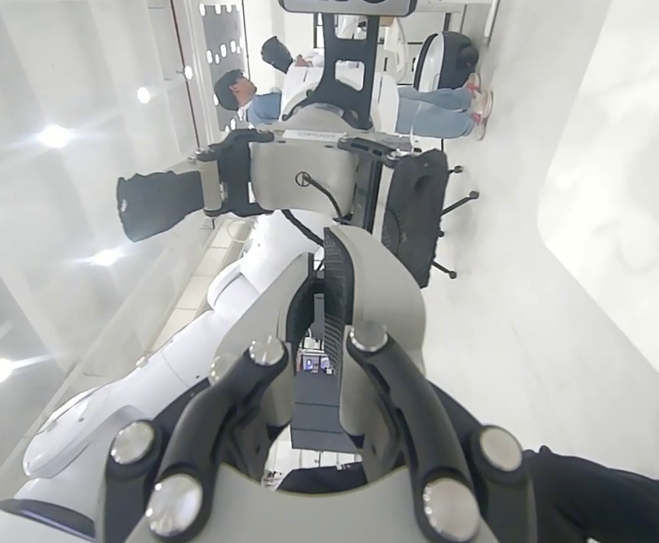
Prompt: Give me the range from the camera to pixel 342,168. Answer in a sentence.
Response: From where the picture was taken, pixel 342,168 is about 19.3 centimeters away.

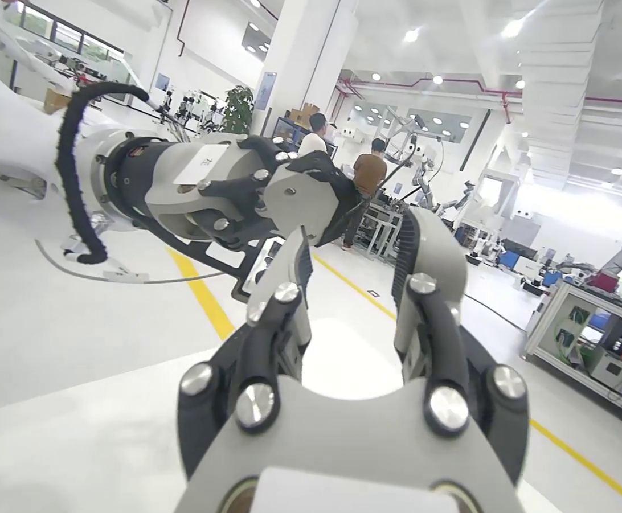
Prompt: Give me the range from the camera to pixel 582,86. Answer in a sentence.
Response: From where the picture was taken, pixel 582,86 is about 288.6 centimeters away.

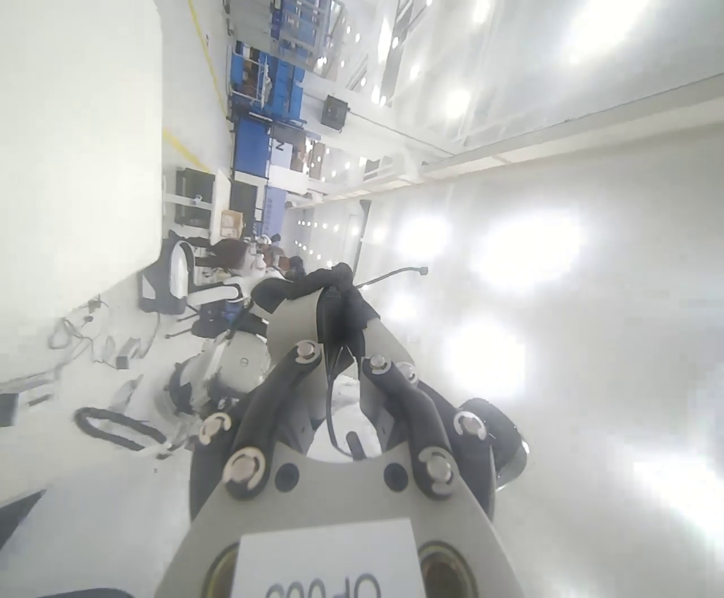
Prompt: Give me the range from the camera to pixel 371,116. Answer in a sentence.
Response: From where the picture was taken, pixel 371,116 is about 557.9 centimeters away.

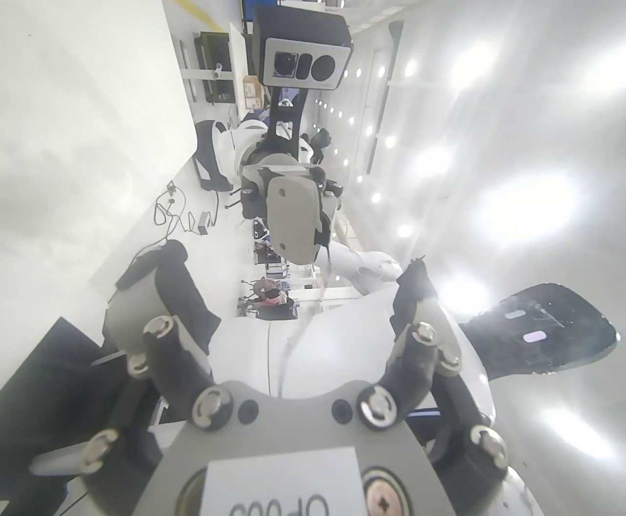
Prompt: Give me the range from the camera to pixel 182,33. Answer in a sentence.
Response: From where the picture was taken, pixel 182,33 is about 219.3 centimeters away.

